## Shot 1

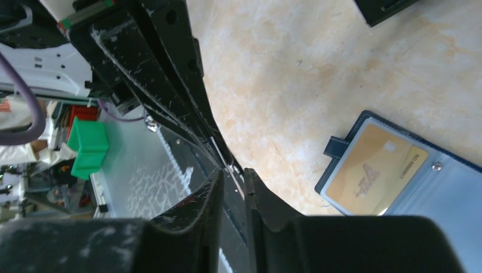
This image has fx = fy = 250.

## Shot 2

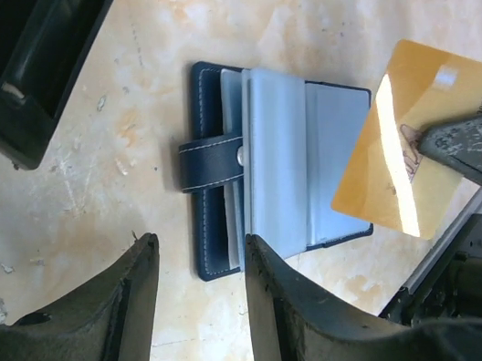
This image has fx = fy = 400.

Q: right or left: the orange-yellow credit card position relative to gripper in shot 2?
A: right
